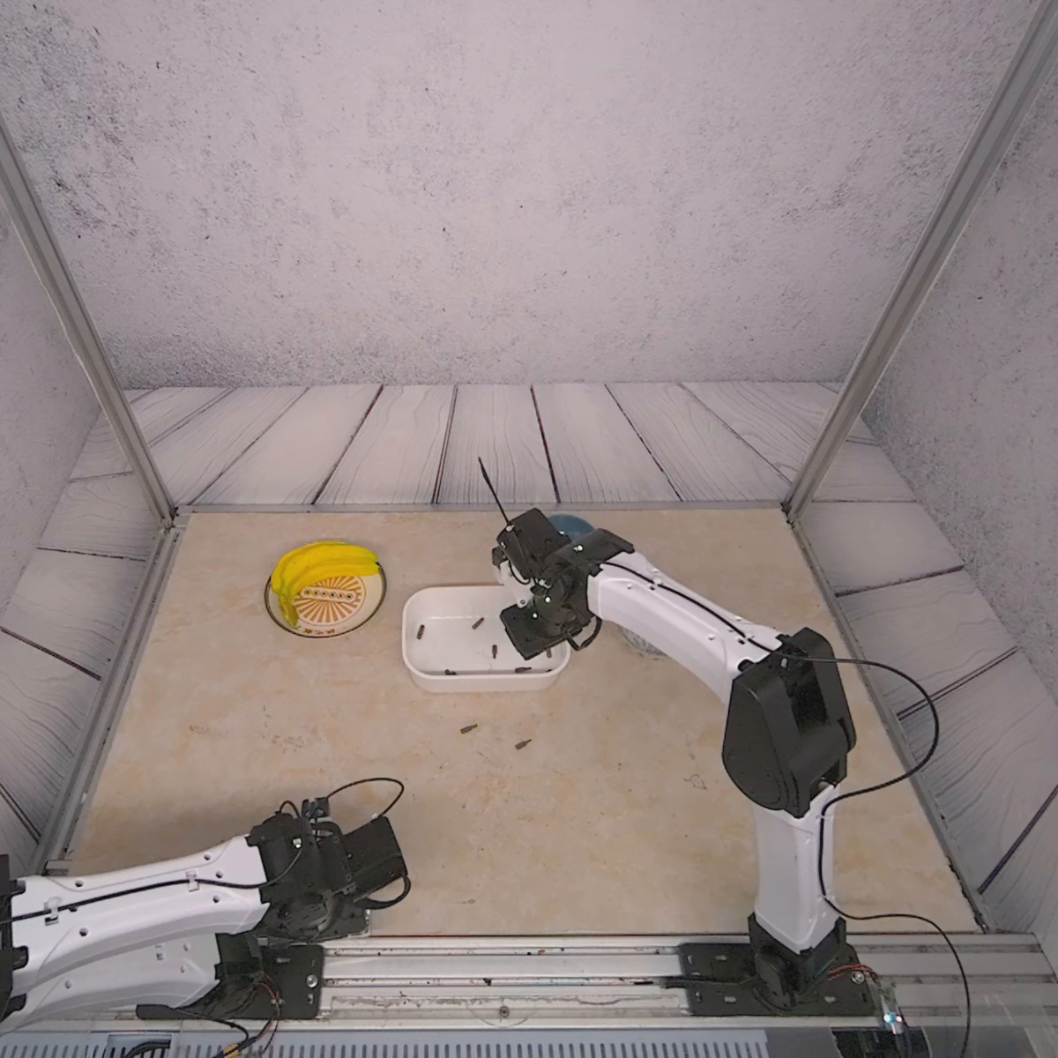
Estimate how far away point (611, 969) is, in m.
0.760
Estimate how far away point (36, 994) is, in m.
0.451
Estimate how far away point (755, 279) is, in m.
0.948
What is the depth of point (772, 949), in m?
0.655
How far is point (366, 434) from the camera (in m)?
1.146
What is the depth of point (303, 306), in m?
0.980
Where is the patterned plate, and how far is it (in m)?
(326, 607), 1.083 m
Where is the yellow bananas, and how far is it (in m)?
(297, 567), 1.075 m
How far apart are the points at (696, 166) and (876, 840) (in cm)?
88.4
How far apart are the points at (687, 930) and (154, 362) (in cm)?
108.1
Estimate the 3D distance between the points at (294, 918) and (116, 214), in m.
0.873
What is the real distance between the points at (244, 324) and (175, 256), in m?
0.125
